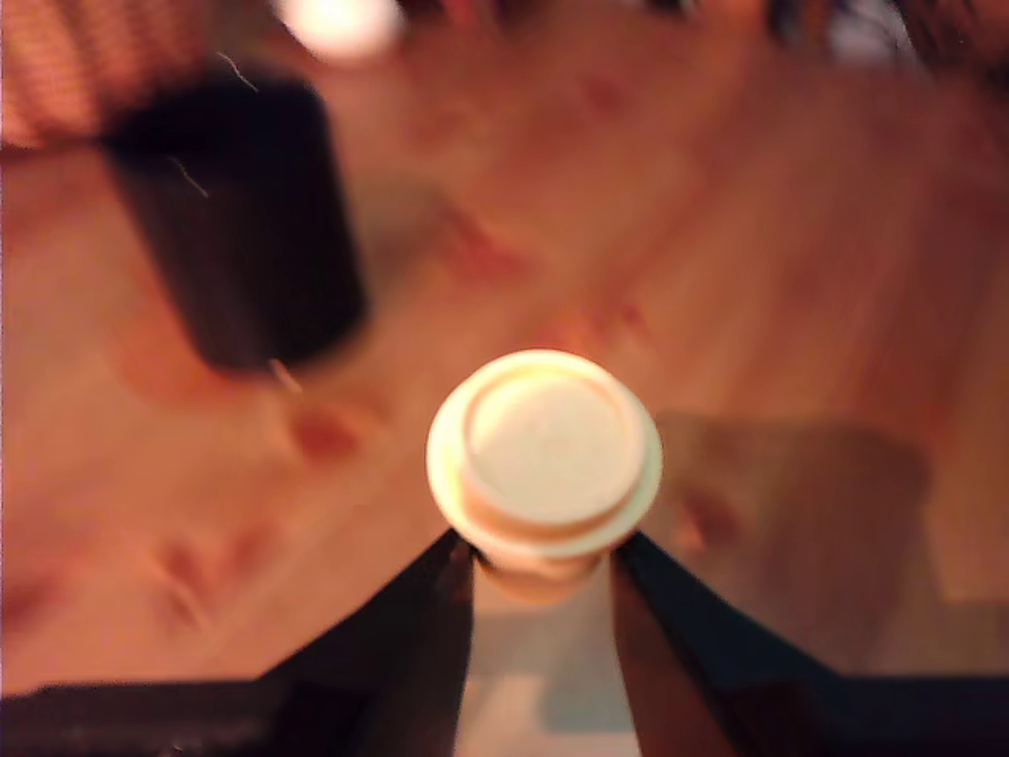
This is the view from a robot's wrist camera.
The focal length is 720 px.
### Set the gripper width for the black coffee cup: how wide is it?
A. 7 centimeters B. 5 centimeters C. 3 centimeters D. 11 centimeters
A

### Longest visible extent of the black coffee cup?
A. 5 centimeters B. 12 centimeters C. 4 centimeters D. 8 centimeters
B

